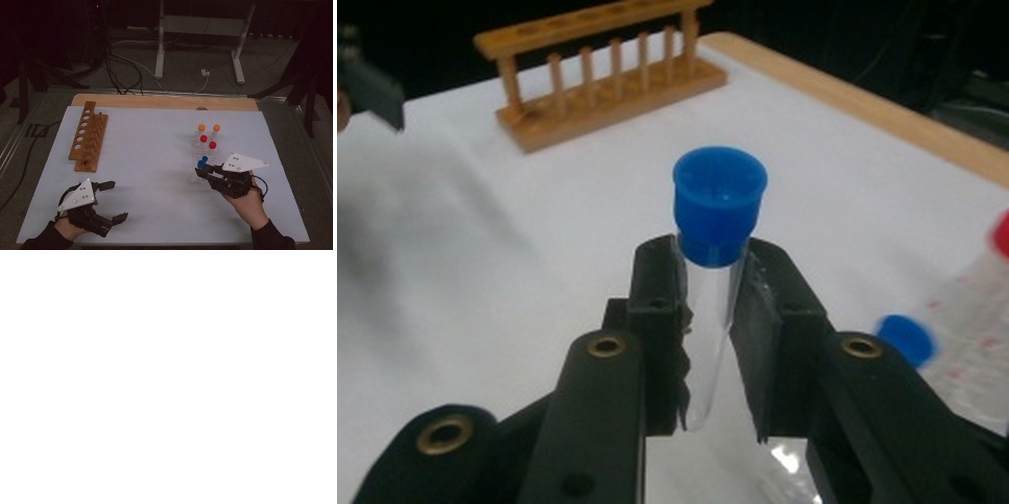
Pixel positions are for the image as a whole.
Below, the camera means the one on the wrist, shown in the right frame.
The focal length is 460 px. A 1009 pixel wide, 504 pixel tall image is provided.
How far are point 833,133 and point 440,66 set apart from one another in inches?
31.90

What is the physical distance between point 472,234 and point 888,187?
1.073ft

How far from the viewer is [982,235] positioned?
1.094ft

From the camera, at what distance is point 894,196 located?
14.41 inches

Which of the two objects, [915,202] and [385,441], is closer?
[385,441]

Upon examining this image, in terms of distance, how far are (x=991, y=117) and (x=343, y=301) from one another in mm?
1999

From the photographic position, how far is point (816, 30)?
1.432m

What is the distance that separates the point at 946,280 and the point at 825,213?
3.69 inches

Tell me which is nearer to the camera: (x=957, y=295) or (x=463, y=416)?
(x=463, y=416)

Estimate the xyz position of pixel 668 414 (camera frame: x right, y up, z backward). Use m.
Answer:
(-0.001, -0.029, -0.082)

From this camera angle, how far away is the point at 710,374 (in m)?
0.098

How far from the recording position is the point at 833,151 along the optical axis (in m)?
0.412

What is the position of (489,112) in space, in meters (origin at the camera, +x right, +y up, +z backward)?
(-0.188, 0.143, -0.459)

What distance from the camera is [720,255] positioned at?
0.075 metres

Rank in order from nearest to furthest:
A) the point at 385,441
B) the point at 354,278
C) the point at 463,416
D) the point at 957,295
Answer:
the point at 463,416, the point at 957,295, the point at 385,441, the point at 354,278

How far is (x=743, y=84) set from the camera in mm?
507

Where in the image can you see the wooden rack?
[604,72]

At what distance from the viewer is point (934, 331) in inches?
7.55
